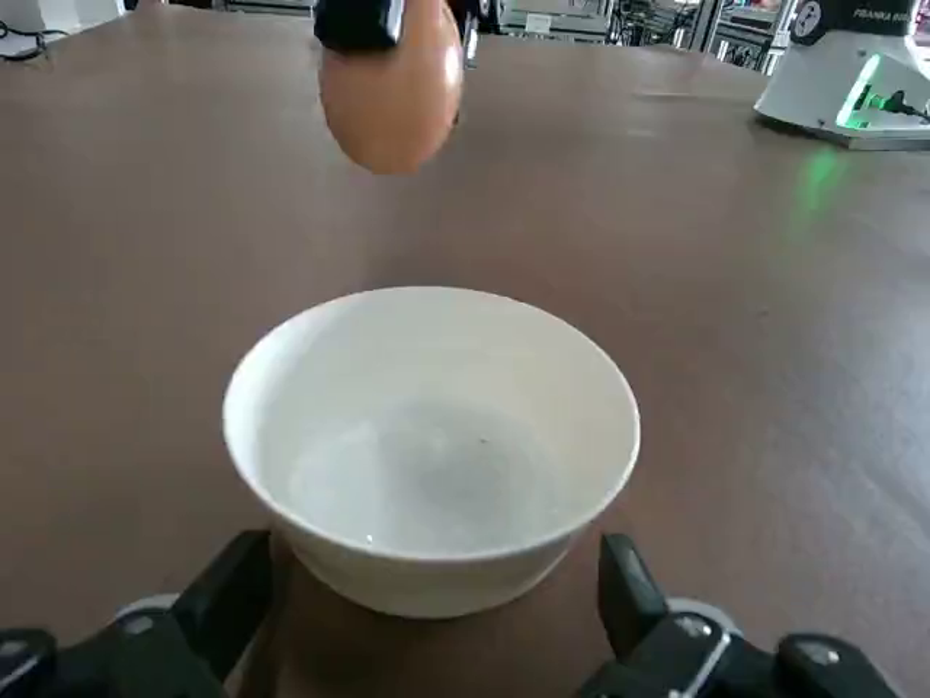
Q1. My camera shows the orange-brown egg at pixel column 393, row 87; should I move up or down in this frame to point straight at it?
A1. Up.

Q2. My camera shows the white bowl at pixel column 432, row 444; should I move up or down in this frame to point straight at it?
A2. Up.

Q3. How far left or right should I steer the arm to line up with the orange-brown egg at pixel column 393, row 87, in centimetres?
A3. 1.7 cm to the left.

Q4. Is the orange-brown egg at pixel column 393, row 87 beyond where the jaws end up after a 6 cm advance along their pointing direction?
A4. No.

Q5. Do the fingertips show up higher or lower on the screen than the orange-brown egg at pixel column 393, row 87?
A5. Lower.

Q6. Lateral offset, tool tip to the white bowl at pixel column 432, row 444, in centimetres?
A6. 0.5 cm to the left.

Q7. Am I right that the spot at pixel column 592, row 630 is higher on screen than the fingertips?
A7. No.

